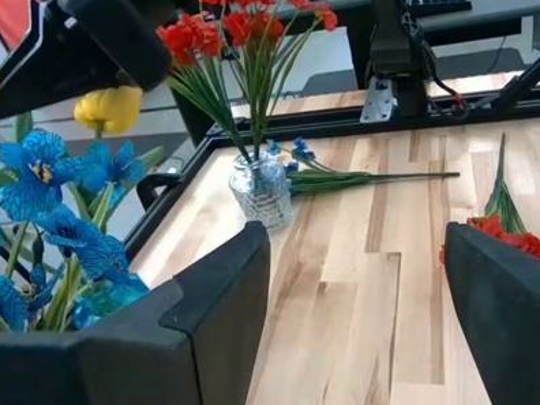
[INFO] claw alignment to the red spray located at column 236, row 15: Left: 102 millimeters / up: 43 millimeters.
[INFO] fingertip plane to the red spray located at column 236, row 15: 415 millimeters.
